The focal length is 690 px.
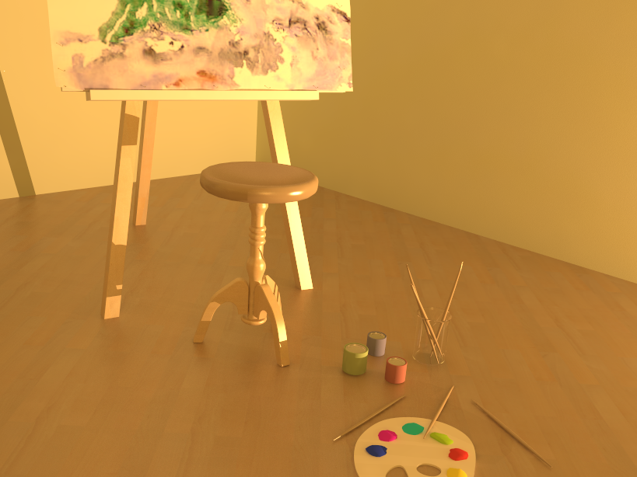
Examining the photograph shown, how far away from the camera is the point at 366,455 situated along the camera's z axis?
1653mm

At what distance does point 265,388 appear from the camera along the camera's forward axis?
1.93 m

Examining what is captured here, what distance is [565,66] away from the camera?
9.96 feet

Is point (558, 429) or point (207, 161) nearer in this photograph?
point (558, 429)

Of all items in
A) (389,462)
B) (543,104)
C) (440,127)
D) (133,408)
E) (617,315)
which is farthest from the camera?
(440,127)

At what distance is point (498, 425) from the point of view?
1.83 meters

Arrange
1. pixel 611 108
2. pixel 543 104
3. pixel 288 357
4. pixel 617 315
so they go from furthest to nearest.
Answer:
pixel 543 104 → pixel 611 108 → pixel 617 315 → pixel 288 357

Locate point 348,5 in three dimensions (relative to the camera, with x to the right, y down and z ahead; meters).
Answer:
(0.11, -0.85, 2.53)

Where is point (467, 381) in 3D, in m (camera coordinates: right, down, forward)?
(0.44, 0.43, 2.05)

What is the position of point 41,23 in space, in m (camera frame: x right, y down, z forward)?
(-1.38, -1.07, 3.44)

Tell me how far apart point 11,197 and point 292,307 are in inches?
75.0

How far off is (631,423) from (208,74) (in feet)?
5.44

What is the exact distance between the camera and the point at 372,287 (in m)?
2.71

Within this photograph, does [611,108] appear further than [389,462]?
Yes

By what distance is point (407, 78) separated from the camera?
144 inches

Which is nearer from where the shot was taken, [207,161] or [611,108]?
[611,108]

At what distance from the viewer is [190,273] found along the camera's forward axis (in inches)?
107

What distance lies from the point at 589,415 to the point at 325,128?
2.60 metres

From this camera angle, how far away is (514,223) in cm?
334

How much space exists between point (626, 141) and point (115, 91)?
6.74 feet

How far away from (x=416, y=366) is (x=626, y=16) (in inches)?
68.5

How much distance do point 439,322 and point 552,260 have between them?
1333 millimetres

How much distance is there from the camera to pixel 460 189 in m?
3.53
